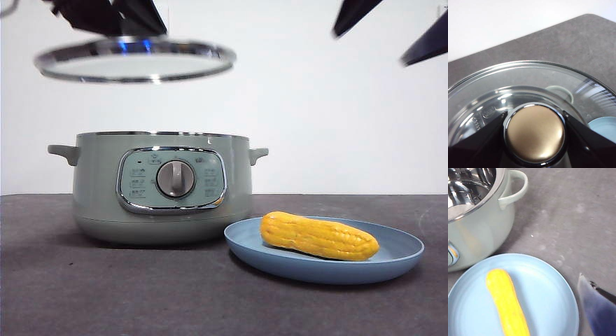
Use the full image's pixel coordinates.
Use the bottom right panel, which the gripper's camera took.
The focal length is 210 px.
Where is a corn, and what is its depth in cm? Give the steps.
Position in the image: (508, 305)
Edges: (498, 313), (520, 305)
Size in the image = √((520 - 498)² + (313 - 305)²) = 23 px
Actual size ≈ 3.4 cm
Depth = focal length × actual size / size in the image = 210 × 3.4 / 23 = 31.0 cm
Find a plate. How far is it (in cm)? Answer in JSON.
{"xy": [551, 296], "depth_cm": 33.5}
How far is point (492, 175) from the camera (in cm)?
39.0
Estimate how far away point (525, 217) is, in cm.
45.2
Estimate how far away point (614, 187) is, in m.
0.472
